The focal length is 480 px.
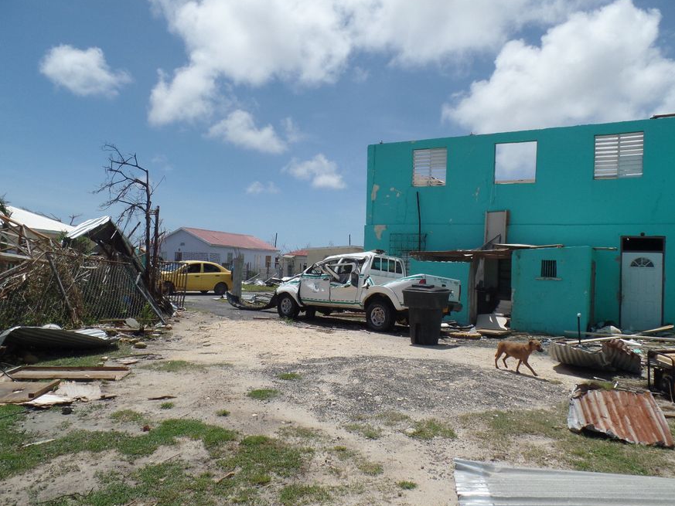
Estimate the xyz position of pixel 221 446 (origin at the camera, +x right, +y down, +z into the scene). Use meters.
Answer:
(-1.00, 1.66, 4.19)

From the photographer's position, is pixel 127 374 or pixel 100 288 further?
pixel 100 288

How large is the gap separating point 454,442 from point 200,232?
46.8m

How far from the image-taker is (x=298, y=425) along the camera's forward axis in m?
4.83

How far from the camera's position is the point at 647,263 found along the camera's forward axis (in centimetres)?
1381

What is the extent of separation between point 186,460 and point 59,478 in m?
0.89

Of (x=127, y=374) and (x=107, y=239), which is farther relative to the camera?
(x=107, y=239)

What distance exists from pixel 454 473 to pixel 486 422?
1399 mm

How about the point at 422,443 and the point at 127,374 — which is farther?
the point at 127,374

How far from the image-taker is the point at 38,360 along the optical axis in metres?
7.82

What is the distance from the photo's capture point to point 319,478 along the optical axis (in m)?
3.67

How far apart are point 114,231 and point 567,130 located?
46.0 feet

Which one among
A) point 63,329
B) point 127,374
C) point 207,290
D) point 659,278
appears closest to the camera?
point 127,374

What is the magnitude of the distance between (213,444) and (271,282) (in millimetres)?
26400

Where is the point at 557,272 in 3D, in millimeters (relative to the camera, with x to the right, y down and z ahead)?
(5959, 526, 12962)

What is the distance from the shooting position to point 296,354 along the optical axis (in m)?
8.59

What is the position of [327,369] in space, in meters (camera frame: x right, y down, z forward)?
(-0.15, 1.74, 7.22)

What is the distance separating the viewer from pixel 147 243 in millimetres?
13505

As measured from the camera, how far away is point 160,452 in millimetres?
4065

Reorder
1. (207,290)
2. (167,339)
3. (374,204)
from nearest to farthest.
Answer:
1. (167,339)
2. (374,204)
3. (207,290)

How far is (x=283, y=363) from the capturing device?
7.79 metres

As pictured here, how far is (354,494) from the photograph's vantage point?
3456 millimetres

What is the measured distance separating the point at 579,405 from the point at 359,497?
3122mm
